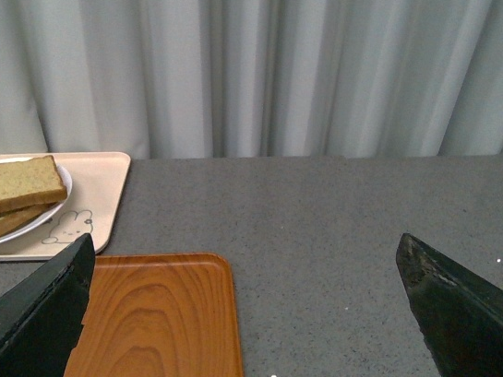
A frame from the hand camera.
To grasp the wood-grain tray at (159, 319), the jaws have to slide left.
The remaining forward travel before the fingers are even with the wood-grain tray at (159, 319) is 183 millimetres.
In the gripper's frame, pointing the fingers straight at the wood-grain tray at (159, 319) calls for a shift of 62 millimetres left and 282 millimetres down.
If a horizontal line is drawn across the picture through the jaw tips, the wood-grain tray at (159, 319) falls below it.
